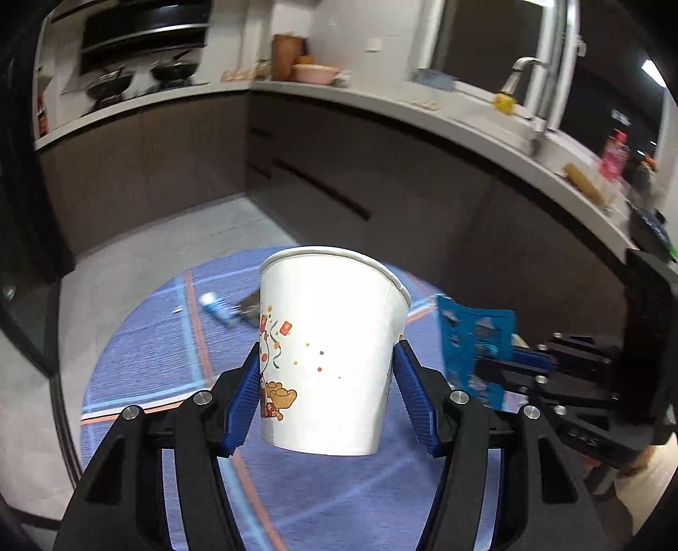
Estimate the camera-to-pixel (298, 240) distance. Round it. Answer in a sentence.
The camera is 53 inches from pixel (298, 240).

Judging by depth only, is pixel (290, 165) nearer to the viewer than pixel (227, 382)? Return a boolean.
false

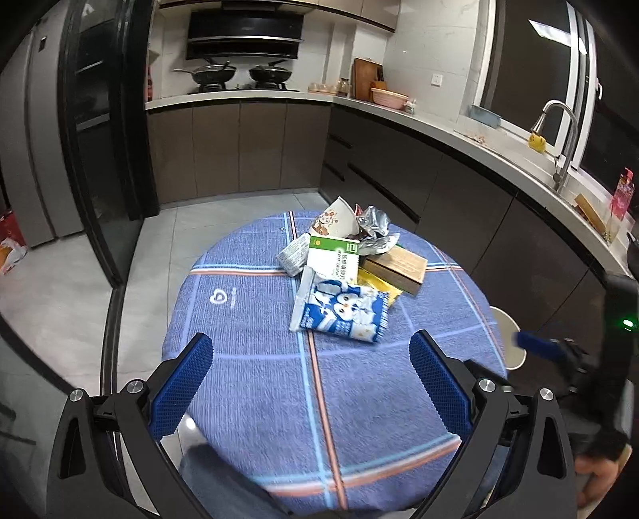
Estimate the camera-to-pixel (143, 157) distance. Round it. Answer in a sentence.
The camera is 47 inches from pixel (143, 157).

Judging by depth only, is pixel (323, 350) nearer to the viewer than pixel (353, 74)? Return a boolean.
true

